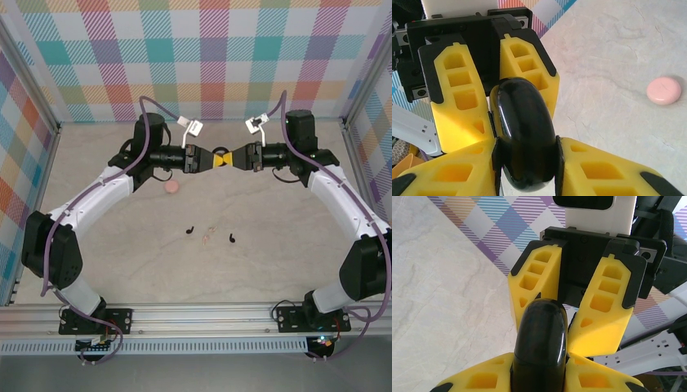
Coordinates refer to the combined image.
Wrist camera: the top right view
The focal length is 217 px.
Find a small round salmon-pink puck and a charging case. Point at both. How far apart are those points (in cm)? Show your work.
Small round salmon-pink puck: at (664, 90), depth ≈ 35.0 cm
Charging case: at (524, 134), depth ≈ 7.9 cm
Difference across the image ≈ 23.1 cm
Depth difference = 35.0 - 7.9 = 27.1 cm
Distance = sqrt(difference across the image^2 + depth difference^2) = sqrt(23.1^2 + 27.1^2) = 35.6 cm
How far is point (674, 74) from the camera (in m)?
0.371
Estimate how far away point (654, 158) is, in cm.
32.6
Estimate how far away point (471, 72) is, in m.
0.112
